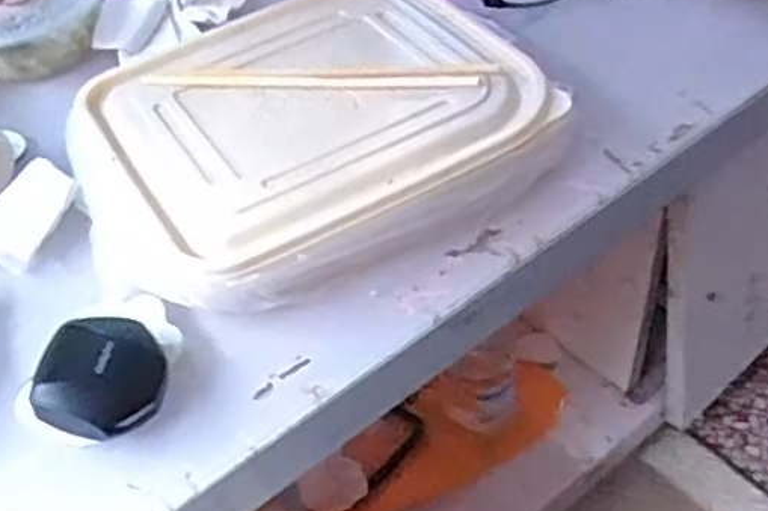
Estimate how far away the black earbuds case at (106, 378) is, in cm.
37.9
